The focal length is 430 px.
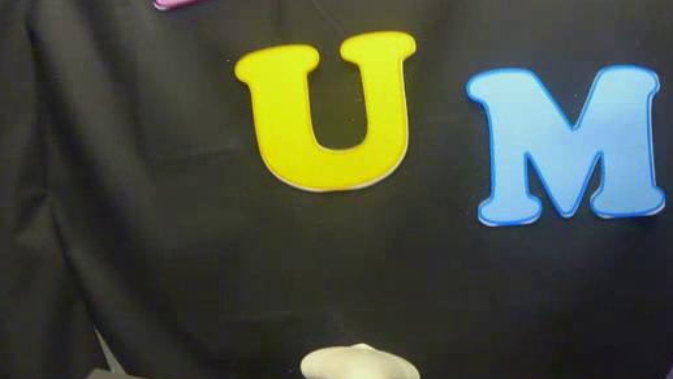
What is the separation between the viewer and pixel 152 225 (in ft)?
2.550

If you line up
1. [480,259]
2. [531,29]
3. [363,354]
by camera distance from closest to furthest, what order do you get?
[363,354] < [531,29] < [480,259]

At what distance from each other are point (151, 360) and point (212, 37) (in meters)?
0.790

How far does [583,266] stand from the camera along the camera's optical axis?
0.686 meters

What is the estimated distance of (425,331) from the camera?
2.556ft

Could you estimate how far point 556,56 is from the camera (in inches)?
25.14

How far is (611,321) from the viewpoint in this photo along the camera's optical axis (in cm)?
68.4

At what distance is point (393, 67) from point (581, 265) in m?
0.534

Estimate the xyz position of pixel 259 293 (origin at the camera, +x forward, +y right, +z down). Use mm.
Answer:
(796, -152, 228)

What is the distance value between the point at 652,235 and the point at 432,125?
0.483 meters

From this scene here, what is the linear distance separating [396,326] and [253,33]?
0.684 meters

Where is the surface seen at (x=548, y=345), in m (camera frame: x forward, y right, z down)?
(0.729, 0.426, 0.355)

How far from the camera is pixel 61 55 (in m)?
0.700

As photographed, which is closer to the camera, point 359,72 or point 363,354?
point 363,354

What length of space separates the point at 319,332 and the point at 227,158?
16.77 inches

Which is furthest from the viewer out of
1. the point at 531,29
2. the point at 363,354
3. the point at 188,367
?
the point at 188,367

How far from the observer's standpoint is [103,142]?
0.735 meters

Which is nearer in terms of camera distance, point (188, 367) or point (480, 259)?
point (480, 259)

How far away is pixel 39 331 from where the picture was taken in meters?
0.678

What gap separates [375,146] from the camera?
726 millimetres

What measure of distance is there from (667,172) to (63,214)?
1.196m

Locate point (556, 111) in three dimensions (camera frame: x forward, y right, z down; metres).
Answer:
(0.657, 0.373, -0.164)

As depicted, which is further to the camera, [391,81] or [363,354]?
[391,81]
